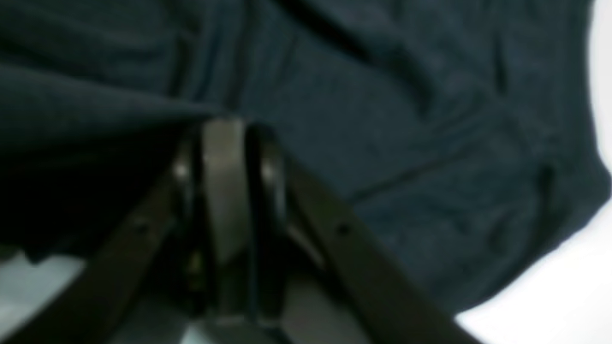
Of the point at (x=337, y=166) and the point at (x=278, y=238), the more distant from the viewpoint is the point at (x=337, y=166).
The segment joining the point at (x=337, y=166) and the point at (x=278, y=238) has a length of 5 inches.
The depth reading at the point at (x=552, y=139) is 11 inches.
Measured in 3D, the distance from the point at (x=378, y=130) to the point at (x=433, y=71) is 2 inches.
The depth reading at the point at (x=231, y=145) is 4 inches.
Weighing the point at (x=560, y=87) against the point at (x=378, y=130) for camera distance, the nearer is the point at (x=378, y=130).
